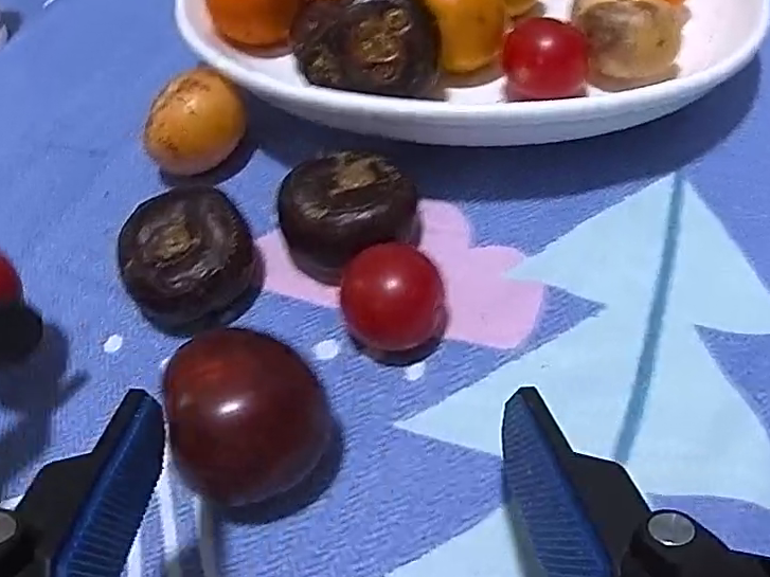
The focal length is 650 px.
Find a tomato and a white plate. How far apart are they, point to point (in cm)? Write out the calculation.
Tomato: at (393, 288), depth: about 15.7 cm
White plate: at (729, 1), depth: about 22.8 cm
Offset in the image plane: about 18.9 cm
Depth offset = 22.8 - 15.7 = 7.1 cm
Total distance = sqrt(offset in the image plane^2 + depth offset^2) = sqrt(18.9^2 + 7.1^2) = 20.2 cm
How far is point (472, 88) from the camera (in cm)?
22.8
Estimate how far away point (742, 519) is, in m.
0.12
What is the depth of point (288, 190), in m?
0.19
